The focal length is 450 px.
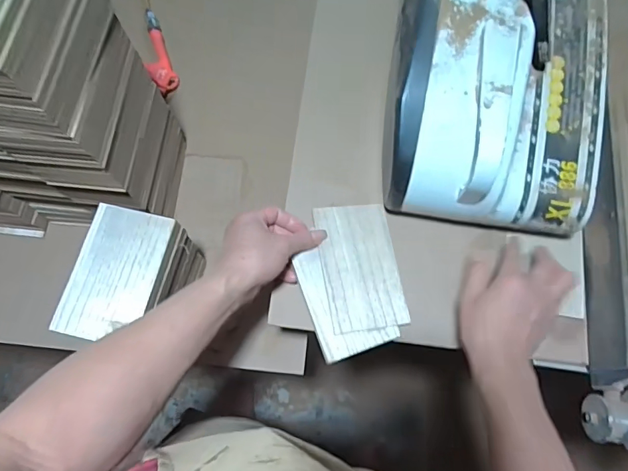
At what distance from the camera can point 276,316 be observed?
676mm

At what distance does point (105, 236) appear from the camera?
54.7cm

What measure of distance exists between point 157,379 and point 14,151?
298mm

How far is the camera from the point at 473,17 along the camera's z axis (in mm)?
486

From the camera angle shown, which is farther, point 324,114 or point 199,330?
point 324,114

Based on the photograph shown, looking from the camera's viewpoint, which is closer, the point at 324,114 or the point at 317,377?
the point at 324,114

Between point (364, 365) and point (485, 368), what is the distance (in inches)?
36.00

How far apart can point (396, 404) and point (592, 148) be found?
956 millimetres

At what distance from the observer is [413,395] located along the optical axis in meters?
1.26

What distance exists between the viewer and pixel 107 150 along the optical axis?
0.50m

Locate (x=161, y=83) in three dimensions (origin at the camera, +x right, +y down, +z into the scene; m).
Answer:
(-0.272, -0.272, 0.799)

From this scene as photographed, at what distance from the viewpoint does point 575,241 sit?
1.938 ft

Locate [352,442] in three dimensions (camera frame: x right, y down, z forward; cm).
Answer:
(10.9, 59.1, 127.6)

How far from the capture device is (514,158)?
20.39 inches

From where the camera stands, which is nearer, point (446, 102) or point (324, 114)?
point (446, 102)

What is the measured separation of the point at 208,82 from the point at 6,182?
0.36 m

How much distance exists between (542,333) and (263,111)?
55.1cm

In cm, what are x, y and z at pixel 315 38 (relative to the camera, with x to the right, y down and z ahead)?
(0.3, -30.0, 68.2)

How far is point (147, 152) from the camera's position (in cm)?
60.8

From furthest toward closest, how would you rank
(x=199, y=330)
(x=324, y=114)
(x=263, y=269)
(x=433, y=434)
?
(x=433, y=434) > (x=324, y=114) > (x=263, y=269) > (x=199, y=330)

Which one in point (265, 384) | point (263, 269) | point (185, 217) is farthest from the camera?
point (265, 384)

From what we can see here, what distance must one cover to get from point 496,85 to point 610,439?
17.80 inches

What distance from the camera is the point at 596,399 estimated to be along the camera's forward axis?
1.895 ft
